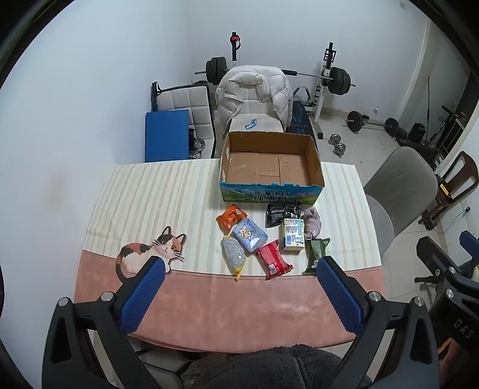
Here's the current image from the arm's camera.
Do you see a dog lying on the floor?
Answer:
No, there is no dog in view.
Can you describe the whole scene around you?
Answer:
I'm looking at a table covered with a cream and pinkish-brown cloth that has a cat picture on it, with an open cardboard box at the back and several colorful packets scattered in front of it. Two dark robot arms with blue parts reach in from the bottom and right. Behind the table are a chair with a pale jacket over it, barbells with black weights and white walls.
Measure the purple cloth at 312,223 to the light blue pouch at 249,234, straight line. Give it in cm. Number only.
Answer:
19.6
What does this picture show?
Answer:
It shows an open cardboard box and a group of small packaged items on a cloth-covered table, with robot arms in front and weightlifting equipment in the background.
